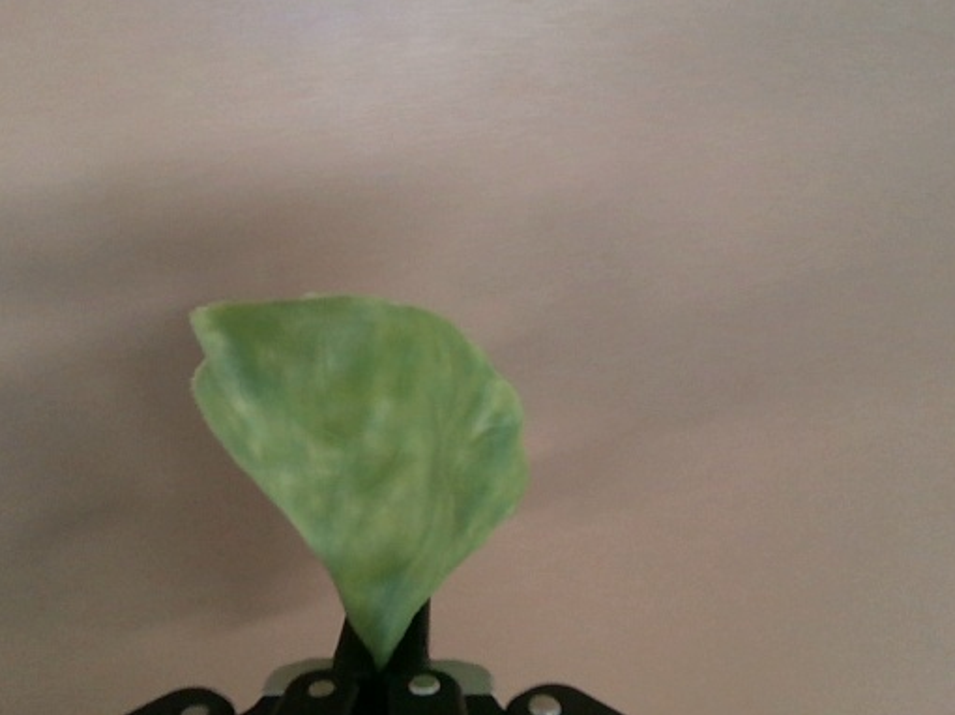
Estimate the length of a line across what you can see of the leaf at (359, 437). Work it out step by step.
True size ≈ 5.2 cm
Opposite edges: (272, 500), (479, 352)
Size in pixels = √((479 − 272)² + (500 − 352)²) = 254 px
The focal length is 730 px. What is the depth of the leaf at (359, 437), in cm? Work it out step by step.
Depth = focal length × true size / size in pixels = 730 × 5.2 / 254 = 14.9 cm
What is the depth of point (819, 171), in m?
0.226
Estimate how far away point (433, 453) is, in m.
0.150
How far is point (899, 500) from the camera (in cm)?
27.2
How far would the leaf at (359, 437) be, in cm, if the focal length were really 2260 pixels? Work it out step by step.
Depth = focal length × true size / size in pixels = 2260 × 5.2 / 254 = 46.3 cm
